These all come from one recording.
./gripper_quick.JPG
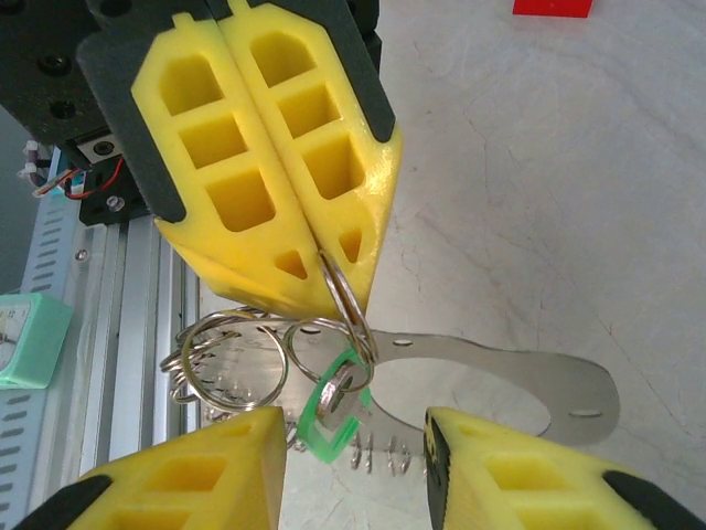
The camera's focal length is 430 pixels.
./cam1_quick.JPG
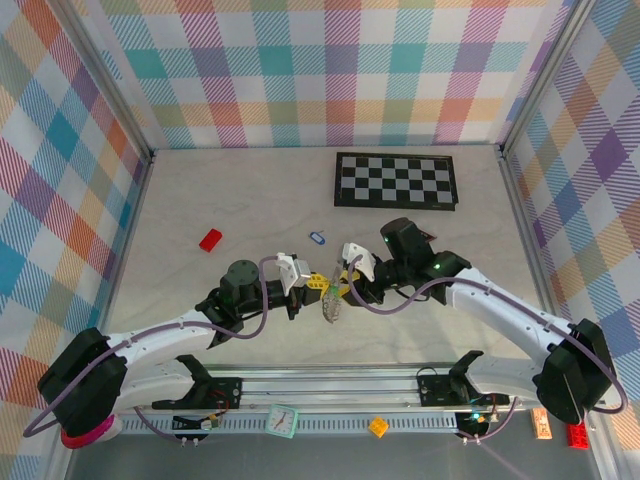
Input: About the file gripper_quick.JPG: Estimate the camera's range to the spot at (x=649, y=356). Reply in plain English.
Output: The spot at (x=649, y=356) sits 24.4 centimeters from the camera.
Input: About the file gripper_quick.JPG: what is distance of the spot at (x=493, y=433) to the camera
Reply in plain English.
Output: The camera is separated from the spot at (x=493, y=433) by 7.7 centimeters.
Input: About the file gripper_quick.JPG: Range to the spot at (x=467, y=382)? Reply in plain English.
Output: The distance from the camera to the spot at (x=467, y=382) is 25.4 centimeters.
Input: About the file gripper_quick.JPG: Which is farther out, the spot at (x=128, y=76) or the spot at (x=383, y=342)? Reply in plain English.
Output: Between the spot at (x=128, y=76) and the spot at (x=383, y=342), the greater distance from the camera belongs to the spot at (x=383, y=342).
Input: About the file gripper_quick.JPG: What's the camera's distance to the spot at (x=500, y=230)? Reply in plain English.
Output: Measured from the camera, the spot at (x=500, y=230) is 29.7 centimeters away.
